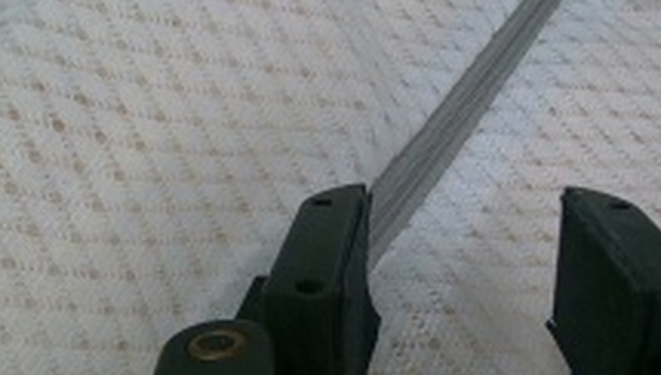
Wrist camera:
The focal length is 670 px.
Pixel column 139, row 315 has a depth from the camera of 12 centimeters.
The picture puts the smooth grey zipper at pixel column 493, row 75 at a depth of 15 centimeters.
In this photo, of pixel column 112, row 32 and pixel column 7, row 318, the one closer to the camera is pixel column 7, row 318.
